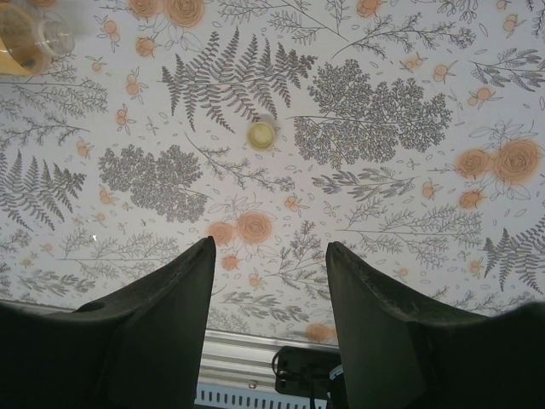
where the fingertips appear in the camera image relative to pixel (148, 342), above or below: above
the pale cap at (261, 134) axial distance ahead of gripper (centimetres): 20.1
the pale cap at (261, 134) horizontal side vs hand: left
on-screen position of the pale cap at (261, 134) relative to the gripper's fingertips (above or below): above
